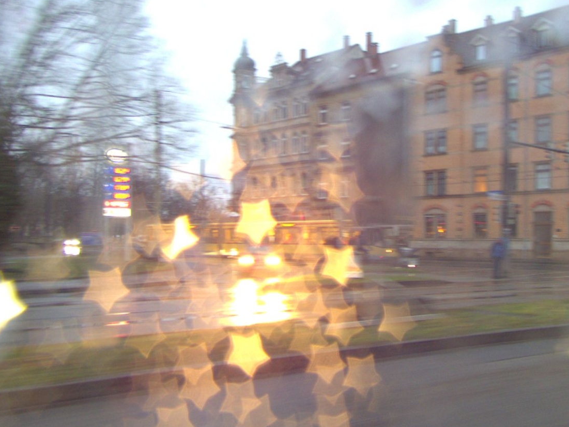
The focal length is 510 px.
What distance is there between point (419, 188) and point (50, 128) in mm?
31105

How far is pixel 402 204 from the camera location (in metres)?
7.41

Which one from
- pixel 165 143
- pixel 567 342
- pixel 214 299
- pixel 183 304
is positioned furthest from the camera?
pixel 165 143

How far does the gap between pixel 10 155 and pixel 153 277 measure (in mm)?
7317

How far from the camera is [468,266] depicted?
41576 mm

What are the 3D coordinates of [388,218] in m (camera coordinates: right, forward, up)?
(1.57, 7.65, -0.08)

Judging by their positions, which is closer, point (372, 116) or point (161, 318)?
point (372, 116)

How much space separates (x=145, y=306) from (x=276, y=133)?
45.8 metres

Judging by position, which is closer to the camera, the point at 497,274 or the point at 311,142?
the point at 497,274

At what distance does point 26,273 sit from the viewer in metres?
19.2

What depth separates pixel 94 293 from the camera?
5.58 m

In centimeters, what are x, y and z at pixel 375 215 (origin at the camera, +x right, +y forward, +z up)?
(140, 781, -3)

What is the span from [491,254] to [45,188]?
20654mm

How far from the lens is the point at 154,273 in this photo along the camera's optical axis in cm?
2151

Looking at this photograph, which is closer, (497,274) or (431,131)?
(497,274)

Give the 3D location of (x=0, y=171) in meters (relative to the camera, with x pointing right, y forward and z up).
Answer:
(-11.13, 20.11, 1.58)

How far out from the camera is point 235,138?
58.2 m

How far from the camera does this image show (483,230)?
134ft

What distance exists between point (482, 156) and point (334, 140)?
14865 mm

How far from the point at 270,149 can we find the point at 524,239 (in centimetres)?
2793

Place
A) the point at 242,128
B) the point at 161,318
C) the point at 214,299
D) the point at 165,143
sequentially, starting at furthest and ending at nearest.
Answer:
the point at 242,128 → the point at 165,143 → the point at 214,299 → the point at 161,318

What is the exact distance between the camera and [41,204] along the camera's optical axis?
26.6m

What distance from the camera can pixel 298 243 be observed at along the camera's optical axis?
3872cm
